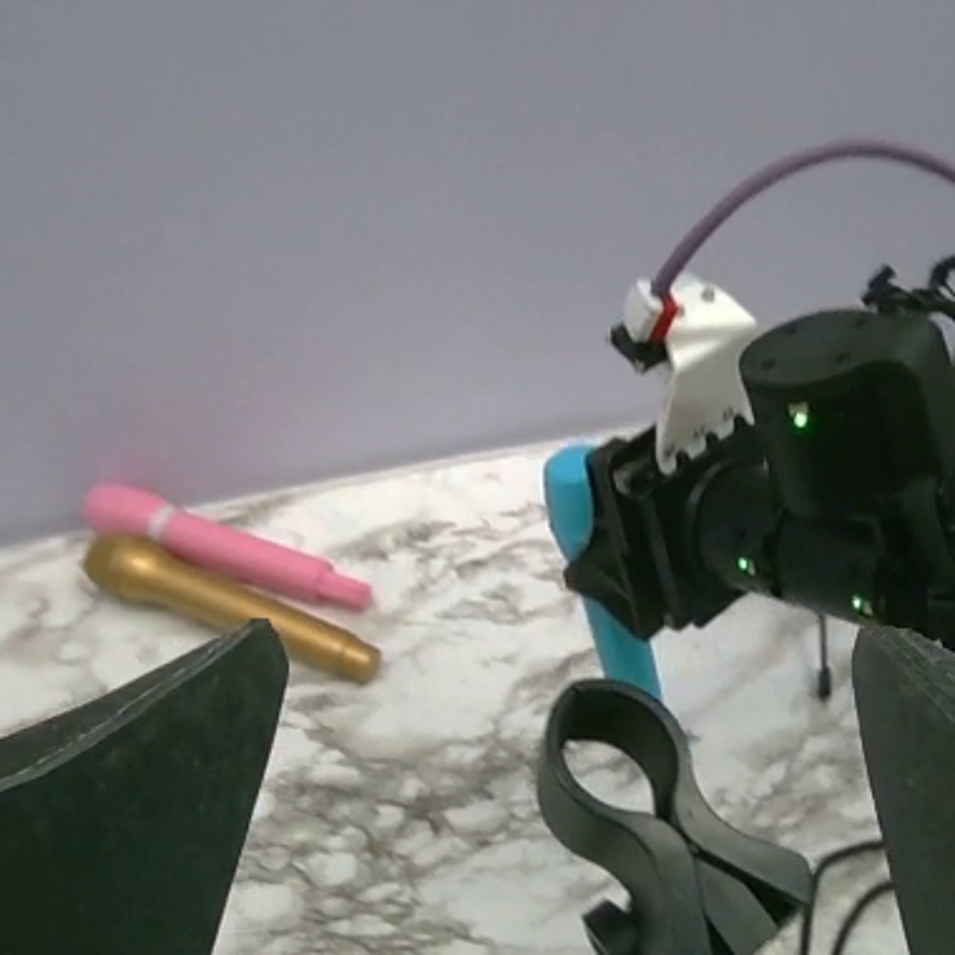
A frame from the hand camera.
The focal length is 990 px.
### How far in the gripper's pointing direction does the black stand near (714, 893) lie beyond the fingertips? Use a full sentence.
In the pointing direction, the distance still to close between the jaws and the black stand near (714, 893) is 22 millimetres.

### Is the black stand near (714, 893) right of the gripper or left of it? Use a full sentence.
To reach the black stand near (714, 893), the hand has to go right.

